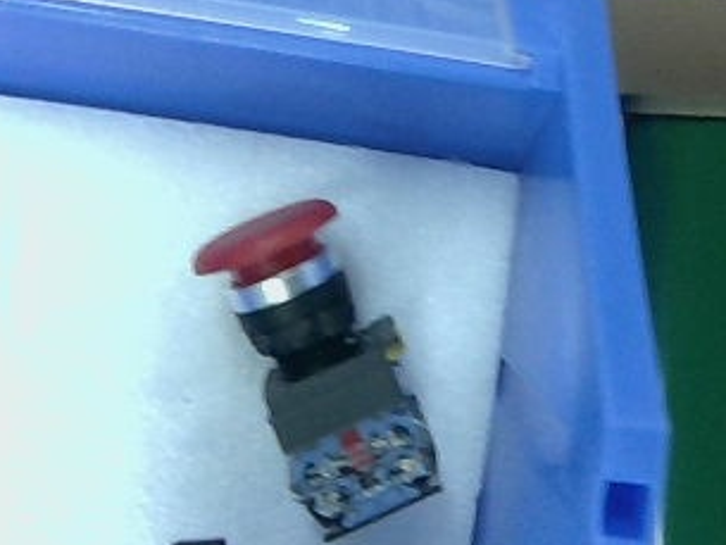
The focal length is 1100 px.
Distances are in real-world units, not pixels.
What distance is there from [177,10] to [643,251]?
4.94 inches

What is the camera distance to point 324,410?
274 mm

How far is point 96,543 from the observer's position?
301 mm

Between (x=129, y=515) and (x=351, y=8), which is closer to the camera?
(x=351, y=8)

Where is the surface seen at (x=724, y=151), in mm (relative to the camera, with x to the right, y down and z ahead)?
(89, -30, 264)

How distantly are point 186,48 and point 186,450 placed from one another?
0.347ft

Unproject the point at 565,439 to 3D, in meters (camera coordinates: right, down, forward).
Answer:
(0.041, 0.034, 0.225)

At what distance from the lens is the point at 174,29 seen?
0.259 metres

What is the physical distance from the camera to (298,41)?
26.0 centimetres

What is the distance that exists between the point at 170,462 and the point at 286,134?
0.091 metres

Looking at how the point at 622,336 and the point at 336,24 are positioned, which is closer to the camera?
the point at 622,336

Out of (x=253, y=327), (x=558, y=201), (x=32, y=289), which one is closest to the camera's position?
(x=558, y=201)

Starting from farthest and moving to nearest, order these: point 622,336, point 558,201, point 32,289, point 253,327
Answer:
point 32,289
point 253,327
point 558,201
point 622,336

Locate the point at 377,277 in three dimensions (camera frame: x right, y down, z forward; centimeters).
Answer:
(0.4, 0.1, 30.0)

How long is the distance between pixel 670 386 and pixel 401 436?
6.7 cm

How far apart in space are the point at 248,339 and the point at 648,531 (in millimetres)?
132

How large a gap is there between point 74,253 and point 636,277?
0.496ft

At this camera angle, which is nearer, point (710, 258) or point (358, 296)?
point (710, 258)

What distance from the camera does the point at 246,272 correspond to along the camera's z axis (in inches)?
10.67

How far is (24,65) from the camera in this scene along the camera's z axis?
0.925 ft

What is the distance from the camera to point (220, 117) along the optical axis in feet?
0.970

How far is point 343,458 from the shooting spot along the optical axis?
10.88 inches

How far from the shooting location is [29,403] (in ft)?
0.977
